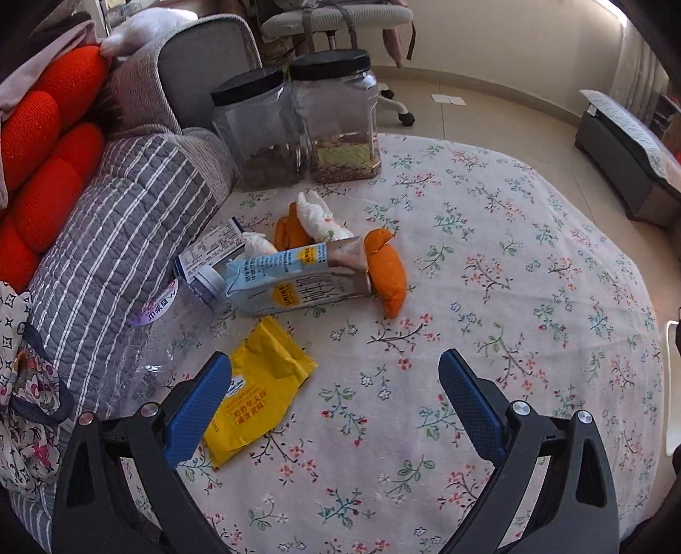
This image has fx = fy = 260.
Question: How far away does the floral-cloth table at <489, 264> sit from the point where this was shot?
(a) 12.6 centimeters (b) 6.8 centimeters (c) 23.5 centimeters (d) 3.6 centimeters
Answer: (c)

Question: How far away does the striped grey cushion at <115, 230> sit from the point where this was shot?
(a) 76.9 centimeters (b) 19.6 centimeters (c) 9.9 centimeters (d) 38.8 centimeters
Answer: (b)

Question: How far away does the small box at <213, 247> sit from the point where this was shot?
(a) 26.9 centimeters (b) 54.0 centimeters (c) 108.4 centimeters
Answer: (a)

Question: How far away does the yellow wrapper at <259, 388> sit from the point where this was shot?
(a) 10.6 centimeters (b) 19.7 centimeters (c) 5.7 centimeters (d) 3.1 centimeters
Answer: (b)

